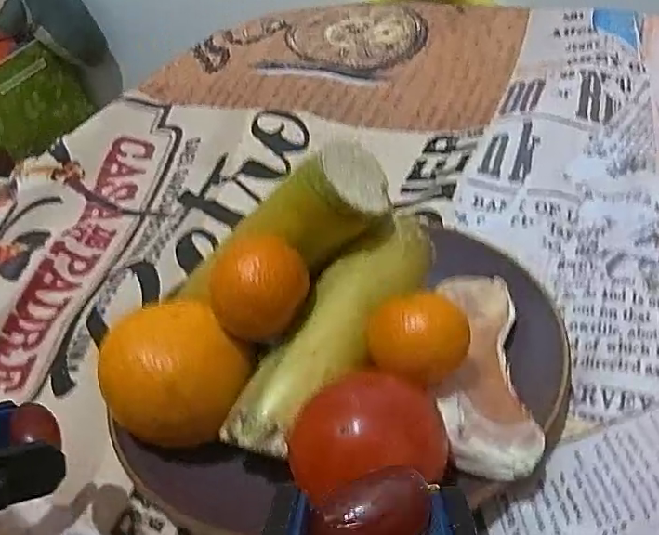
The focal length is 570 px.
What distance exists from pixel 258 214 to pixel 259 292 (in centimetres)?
4.3

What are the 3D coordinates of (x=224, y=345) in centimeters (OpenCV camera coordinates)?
(-3.8, 2.8, 20.4)

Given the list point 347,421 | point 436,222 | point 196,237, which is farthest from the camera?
point 196,237

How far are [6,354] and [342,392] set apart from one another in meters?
0.240

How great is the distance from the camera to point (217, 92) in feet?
1.588

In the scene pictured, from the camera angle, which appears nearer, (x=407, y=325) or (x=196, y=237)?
(x=407, y=325)

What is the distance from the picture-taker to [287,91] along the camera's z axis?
0.462 m

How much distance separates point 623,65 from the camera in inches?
15.27

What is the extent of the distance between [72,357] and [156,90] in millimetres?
303

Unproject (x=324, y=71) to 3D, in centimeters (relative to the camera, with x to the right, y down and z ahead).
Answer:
(-0.6, -17.1, 47.8)

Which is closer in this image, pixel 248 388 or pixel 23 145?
pixel 248 388

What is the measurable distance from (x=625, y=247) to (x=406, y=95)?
236mm

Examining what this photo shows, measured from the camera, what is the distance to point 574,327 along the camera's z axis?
237 millimetres

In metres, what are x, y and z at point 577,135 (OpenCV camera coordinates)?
(0.161, -0.093, 0.350)

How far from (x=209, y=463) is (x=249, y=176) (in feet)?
0.783

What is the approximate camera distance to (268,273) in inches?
7.75

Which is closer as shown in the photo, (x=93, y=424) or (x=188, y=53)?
(x=93, y=424)

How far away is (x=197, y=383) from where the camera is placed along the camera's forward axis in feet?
0.637

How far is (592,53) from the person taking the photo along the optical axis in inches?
16.03

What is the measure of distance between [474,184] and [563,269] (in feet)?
0.270

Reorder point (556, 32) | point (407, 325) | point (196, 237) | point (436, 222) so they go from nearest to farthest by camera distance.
point (407, 325) < point (436, 222) < point (196, 237) < point (556, 32)

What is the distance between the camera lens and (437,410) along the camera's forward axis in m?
0.169

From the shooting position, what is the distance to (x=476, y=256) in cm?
26.8
